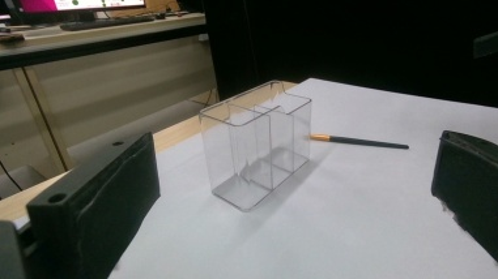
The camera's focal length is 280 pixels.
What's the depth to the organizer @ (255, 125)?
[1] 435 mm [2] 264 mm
[2] 264 mm
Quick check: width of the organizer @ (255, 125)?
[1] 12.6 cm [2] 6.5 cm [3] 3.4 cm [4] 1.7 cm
[1] 12.6 cm
